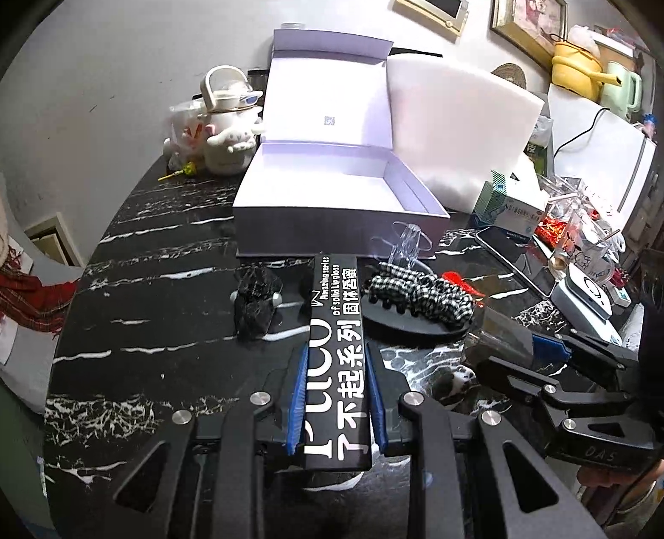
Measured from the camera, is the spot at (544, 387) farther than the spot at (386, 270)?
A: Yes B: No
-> B
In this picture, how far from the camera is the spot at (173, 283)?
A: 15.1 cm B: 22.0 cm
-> B
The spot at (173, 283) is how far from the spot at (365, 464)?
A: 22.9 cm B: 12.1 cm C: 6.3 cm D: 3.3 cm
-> A
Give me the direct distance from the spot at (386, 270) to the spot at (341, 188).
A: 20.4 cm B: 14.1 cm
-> A
